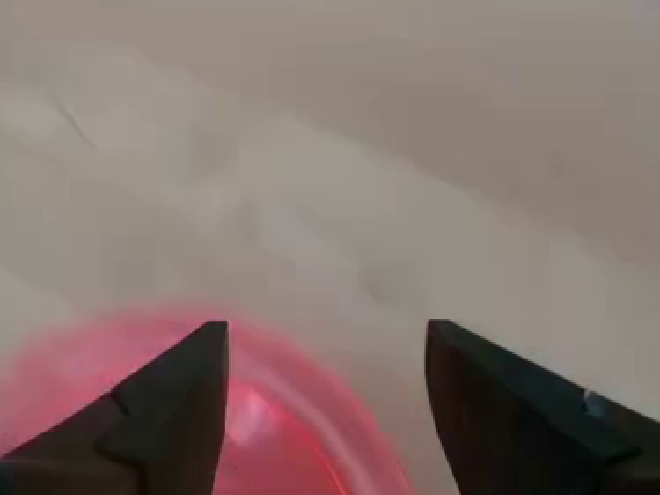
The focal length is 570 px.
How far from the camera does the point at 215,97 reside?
0.205 meters

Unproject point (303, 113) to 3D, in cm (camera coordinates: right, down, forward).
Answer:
(-1.0, -4.7, 20.2)

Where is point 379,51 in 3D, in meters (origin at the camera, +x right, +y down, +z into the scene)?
(0.017, -0.070, 0.208)

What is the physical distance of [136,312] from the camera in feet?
0.597

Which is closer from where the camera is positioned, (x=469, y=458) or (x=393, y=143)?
(x=469, y=458)

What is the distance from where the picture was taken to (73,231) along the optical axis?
19.1 centimetres

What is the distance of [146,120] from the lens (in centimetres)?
20.3

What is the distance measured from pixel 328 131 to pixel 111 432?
0.502 ft

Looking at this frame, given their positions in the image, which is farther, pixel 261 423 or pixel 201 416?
pixel 261 423

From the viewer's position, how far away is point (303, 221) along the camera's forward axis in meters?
0.190

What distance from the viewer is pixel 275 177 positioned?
0.195 m

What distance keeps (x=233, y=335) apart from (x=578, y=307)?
10.6cm

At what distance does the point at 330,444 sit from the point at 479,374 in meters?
0.094

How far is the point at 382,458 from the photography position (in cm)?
16.8

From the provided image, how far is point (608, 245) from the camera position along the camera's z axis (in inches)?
7.31

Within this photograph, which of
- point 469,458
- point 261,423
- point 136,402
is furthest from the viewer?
point 261,423

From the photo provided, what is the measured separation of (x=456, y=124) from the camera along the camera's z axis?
0.199 metres

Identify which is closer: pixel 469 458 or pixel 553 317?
pixel 469 458

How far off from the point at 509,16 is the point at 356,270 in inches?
4.28

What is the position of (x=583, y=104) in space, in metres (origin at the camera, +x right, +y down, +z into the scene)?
(0.084, -0.048, 0.200)

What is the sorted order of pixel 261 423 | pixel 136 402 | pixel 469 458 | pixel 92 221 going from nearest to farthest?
1. pixel 136 402
2. pixel 469 458
3. pixel 261 423
4. pixel 92 221

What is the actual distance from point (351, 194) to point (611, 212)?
0.082 m

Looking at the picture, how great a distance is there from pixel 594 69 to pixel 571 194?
47 millimetres
